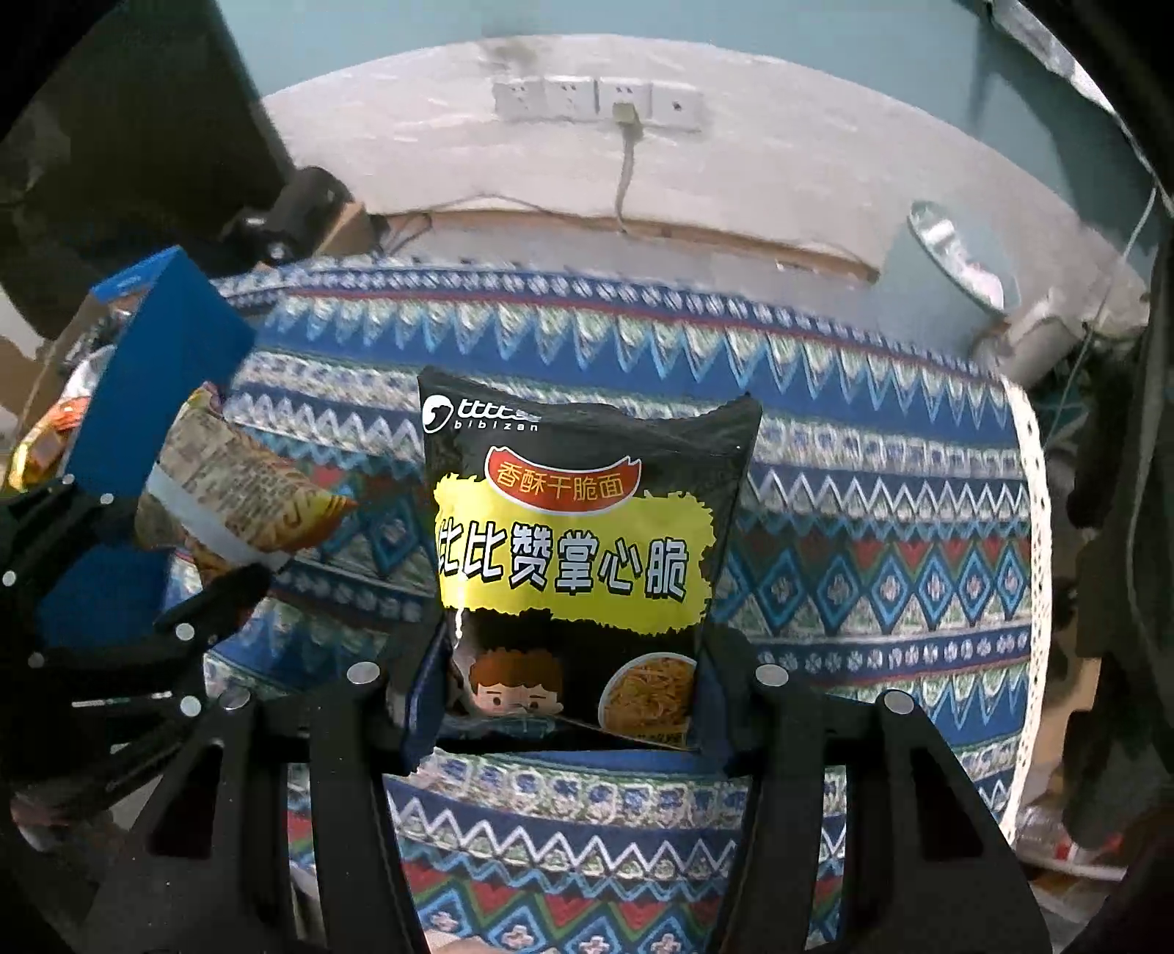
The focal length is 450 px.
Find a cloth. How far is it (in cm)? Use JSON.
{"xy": [890, 555], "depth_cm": 21.8}
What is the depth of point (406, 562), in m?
0.233
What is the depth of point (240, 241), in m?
0.636
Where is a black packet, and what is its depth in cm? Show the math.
Pixel: (585, 521)
Edges: (436, 546), (719, 571)
Span in the image = sqrt((719 - 436)**2 + (571 - 546)**2) = 284 px
True span ~ 6.0 cm
Distance = focal length * true span / span in the image = 450 * 6.0 / 284 = 9.5 cm
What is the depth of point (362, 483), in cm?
24.6
